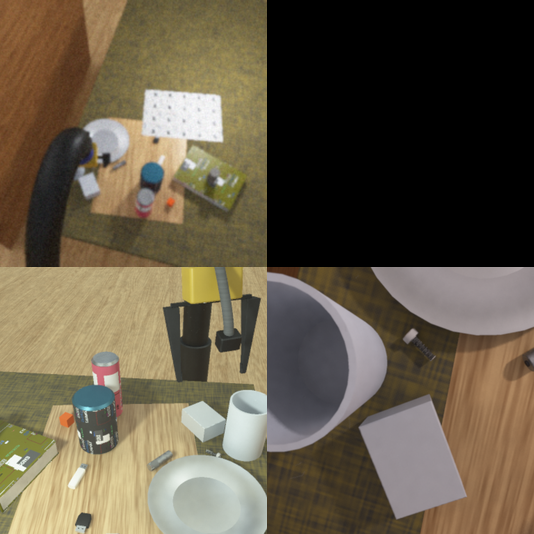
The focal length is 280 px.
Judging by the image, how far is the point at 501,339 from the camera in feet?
0.666

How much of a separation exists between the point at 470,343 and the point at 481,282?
42mm

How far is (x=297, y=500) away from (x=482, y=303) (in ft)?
0.689

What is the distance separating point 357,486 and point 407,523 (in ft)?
0.167

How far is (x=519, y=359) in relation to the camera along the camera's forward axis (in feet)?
0.671

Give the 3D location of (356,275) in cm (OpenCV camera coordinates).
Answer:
(-3.2, -9.1, 20.3)

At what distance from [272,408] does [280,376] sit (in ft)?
0.114

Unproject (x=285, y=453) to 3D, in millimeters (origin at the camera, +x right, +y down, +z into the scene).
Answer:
(-94, 43, 228)

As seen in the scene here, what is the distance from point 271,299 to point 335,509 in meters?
0.171

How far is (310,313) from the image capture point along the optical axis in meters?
0.175

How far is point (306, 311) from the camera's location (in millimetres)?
170

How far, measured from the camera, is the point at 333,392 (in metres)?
0.214

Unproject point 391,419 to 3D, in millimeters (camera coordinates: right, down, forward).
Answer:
(-6, 12, 181)

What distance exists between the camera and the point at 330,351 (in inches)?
8.23

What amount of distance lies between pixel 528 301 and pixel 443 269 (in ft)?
0.202

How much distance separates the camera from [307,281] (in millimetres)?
206

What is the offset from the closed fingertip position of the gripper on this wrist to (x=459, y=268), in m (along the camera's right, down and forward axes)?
(0.038, -0.129, 0.106)

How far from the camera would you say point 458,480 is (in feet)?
0.605

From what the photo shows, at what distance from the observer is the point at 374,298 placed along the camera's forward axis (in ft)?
0.673
